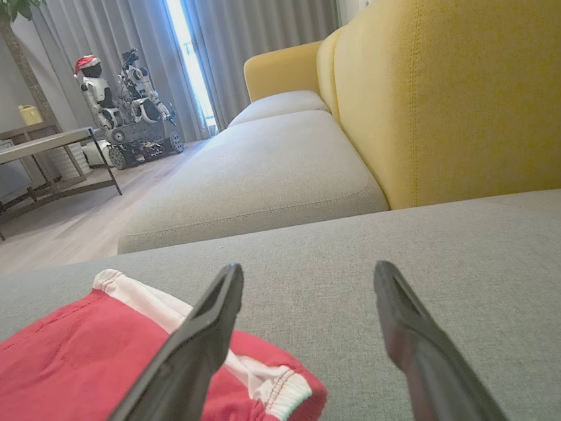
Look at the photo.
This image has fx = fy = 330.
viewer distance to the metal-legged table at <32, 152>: 196.1 centimeters
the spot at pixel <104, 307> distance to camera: 30.0 centimeters
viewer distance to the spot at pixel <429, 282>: 25.9 centimeters
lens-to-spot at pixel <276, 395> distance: 14.1 centimeters
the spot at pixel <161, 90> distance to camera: 371.6 centimeters
